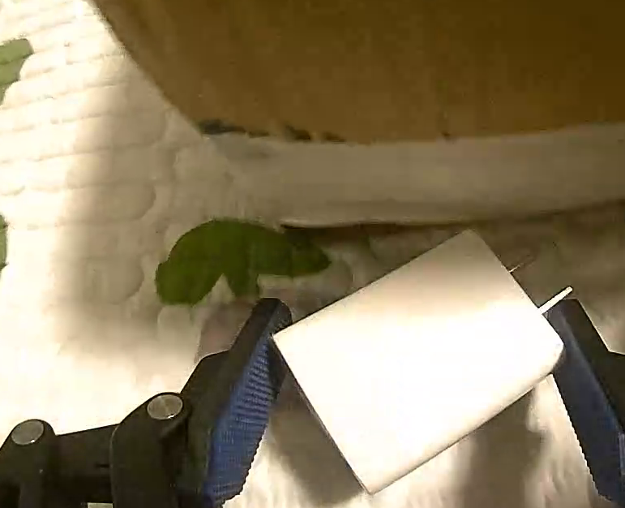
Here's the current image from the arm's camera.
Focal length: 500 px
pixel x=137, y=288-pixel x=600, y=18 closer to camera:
Pixel x=600, y=18
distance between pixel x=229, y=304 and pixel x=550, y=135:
3.9in
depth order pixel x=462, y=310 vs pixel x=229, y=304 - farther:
Pixel x=229, y=304
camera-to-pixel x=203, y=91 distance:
2.9in
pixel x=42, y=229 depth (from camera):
6.4in
